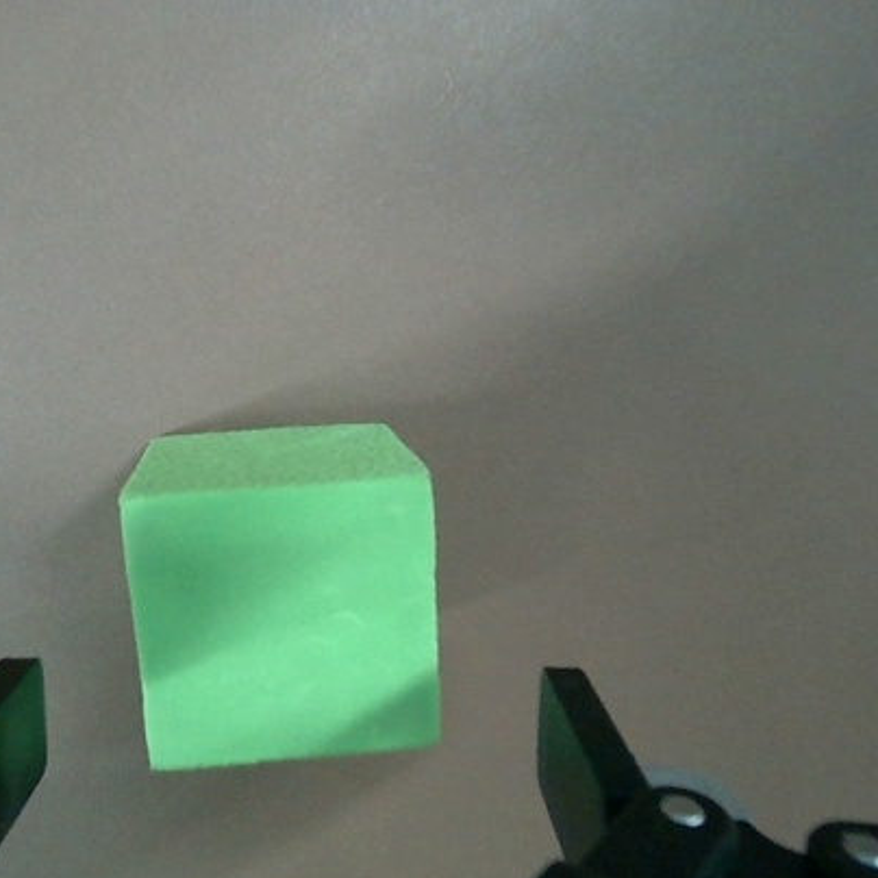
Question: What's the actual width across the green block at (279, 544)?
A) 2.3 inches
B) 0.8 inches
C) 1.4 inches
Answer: A)

